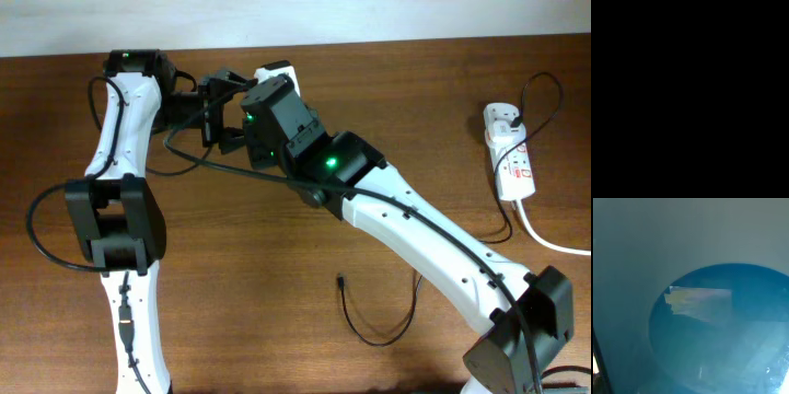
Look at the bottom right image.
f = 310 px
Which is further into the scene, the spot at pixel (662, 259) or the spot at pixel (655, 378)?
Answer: The spot at pixel (655, 378)
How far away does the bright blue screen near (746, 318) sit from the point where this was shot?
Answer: 73 mm
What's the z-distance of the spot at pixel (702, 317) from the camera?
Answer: 75 mm
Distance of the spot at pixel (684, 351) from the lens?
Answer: 82 mm
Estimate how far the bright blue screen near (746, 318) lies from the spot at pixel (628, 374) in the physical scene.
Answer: 38 mm
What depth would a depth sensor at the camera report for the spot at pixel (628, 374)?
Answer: 90 mm
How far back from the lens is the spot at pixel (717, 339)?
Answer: 78 mm
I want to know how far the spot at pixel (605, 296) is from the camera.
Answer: 76 mm
